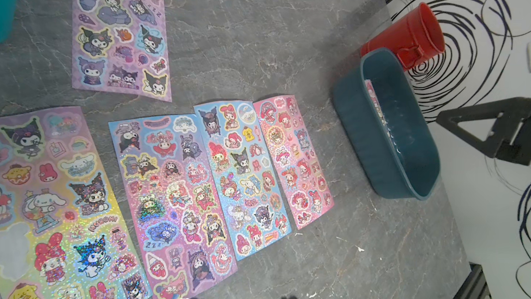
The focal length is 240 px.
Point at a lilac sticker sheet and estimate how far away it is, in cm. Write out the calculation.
Pixel: (120, 61)
Endpoints: (72, 26), (165, 26)
Apparent size = 165 - 72 = 93 px
Actual size: about 9.1 cm
Depth = focal length * actual size / apparent size = 240 * 9.1 / 93 = 23.5 cm
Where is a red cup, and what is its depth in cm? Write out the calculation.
Pixel: (414, 37)
Endpoints: (391, 25), (419, 64)
Apparent size = sqrt((419 - 391)^2 + (64 - 25)^2) = 48 px
Actual size: about 8.6 cm
Depth = focal length * actual size / apparent size = 240 * 8.6 / 48 = 43.0 cm
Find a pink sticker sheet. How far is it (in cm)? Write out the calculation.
Pixel: (286, 135)
Endpoints: (272, 97), (317, 218)
Apparent size = sqrt((317 - 272)^2 + (218 - 97)^2) = 129 px
Actual size: about 16.9 cm
Depth = focal length * actual size / apparent size = 240 * 16.9 / 129 = 31.4 cm
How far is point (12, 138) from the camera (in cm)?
18.3
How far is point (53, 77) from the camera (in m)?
0.209
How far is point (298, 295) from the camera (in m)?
0.301
